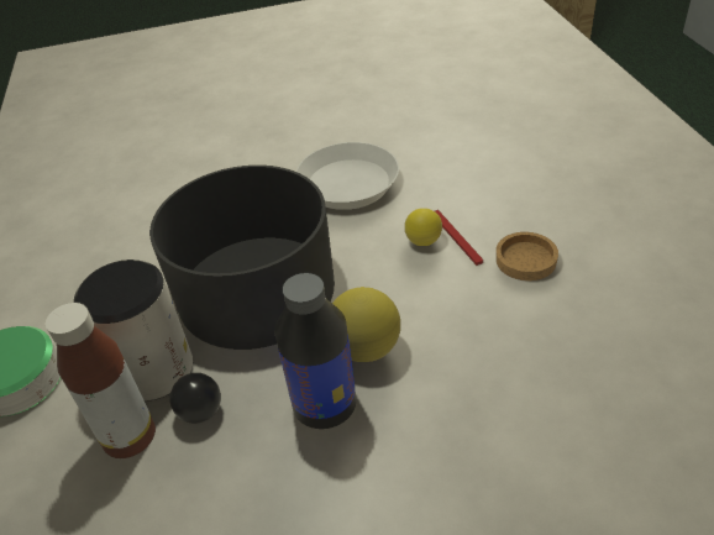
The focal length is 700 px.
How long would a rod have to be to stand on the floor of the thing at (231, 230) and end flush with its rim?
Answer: 93 millimetres
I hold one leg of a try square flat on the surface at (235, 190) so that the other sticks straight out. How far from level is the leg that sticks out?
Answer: 1°
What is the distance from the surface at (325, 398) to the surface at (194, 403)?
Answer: 109 millimetres
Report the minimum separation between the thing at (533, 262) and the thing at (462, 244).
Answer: 12 millimetres
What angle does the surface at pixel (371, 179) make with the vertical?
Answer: 90°
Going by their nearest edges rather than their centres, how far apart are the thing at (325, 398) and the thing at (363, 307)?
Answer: 7 millimetres
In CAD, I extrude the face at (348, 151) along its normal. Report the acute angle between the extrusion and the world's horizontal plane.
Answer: 32°
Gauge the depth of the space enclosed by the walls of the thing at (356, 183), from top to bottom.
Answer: 17 millimetres
